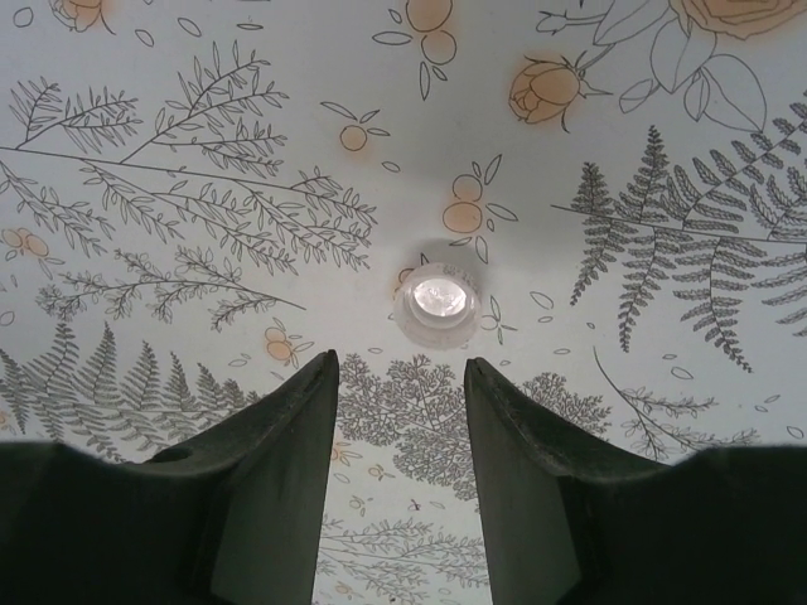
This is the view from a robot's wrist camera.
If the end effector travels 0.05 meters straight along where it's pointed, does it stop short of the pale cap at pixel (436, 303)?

no

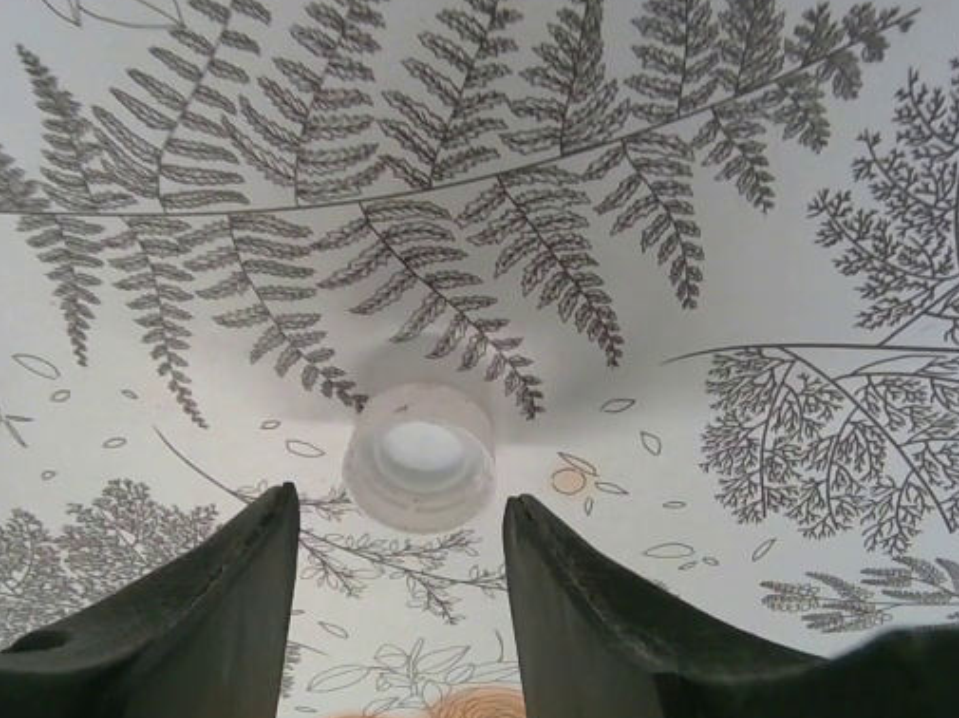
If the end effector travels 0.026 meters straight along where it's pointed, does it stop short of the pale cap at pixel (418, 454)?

no

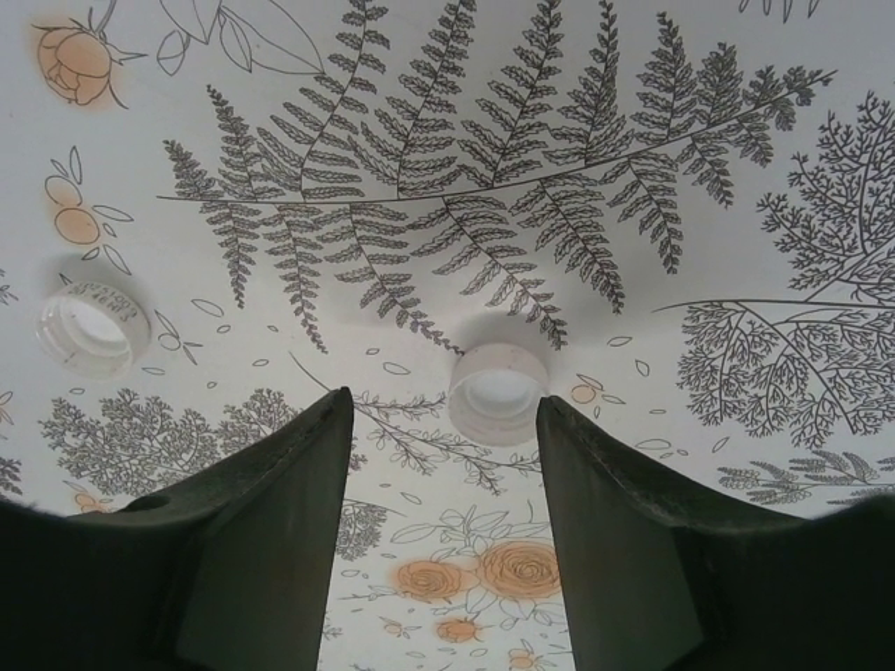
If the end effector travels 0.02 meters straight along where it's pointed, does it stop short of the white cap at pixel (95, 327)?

yes

